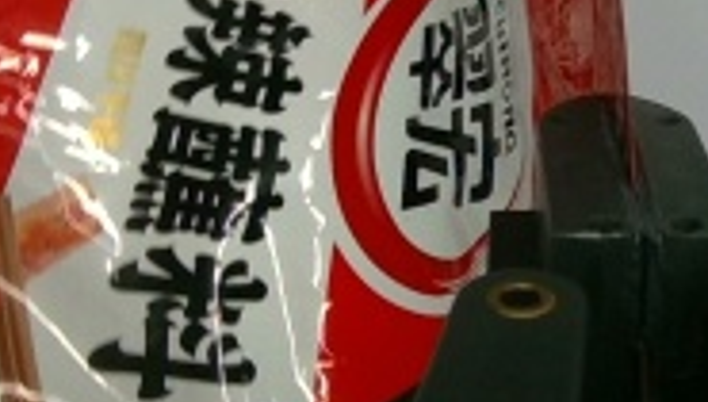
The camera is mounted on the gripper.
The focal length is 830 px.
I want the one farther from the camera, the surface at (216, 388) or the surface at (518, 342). That would be the surface at (216, 388).
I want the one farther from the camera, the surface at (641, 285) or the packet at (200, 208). That would be the packet at (200, 208).
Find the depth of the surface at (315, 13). 0.189 m or so.
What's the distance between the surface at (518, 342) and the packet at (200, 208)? They're about 0.113 m apart.
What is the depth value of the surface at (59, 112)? Its depth is about 0.179 m.
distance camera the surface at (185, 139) 0.176 m or so.
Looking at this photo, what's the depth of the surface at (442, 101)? Somewhere near 0.175 m.
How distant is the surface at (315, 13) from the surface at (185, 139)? Estimated: 0.040 m.
